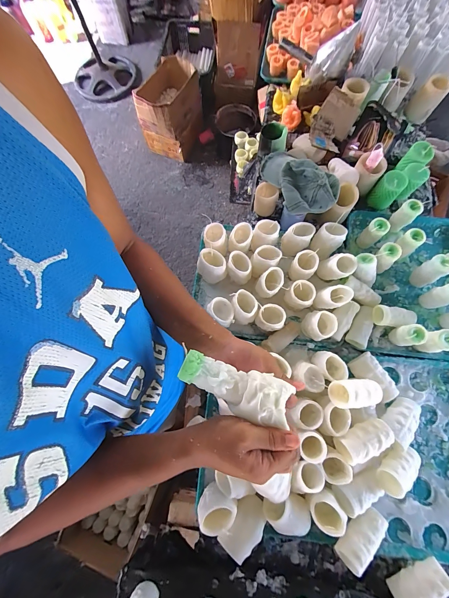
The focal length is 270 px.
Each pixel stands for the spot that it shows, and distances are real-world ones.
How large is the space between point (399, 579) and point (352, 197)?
0.890m

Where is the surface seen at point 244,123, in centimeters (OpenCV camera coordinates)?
(12.3, -106.0, 160.2)

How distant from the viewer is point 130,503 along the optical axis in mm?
1104

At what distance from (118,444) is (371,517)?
22.87 inches

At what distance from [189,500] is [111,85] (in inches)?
94.88

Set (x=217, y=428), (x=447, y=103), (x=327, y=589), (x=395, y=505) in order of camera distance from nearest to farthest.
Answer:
(x=217, y=428)
(x=327, y=589)
(x=395, y=505)
(x=447, y=103)

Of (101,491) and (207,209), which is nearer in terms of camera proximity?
(101,491)

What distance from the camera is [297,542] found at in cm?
60.4

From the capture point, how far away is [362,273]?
0.720m

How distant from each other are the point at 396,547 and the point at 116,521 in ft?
3.435

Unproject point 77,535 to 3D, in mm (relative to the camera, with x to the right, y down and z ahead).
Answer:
(-576, 928, 1040)

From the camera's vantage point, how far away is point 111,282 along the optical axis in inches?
11.37

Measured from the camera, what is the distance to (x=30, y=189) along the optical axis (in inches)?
7.83

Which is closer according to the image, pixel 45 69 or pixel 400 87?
pixel 45 69

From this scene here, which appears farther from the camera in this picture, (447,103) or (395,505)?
(447,103)

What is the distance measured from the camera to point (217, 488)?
59.2 cm

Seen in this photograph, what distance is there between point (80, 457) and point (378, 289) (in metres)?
0.813

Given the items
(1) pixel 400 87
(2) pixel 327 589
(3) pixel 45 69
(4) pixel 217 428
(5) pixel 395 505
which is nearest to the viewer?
(3) pixel 45 69

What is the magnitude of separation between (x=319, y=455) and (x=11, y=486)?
533 millimetres

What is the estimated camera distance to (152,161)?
1.701 m

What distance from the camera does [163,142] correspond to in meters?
1.579

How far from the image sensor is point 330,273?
72.8cm

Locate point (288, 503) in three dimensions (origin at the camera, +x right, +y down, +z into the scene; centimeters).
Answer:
(13.5, 42.8, 55.7)
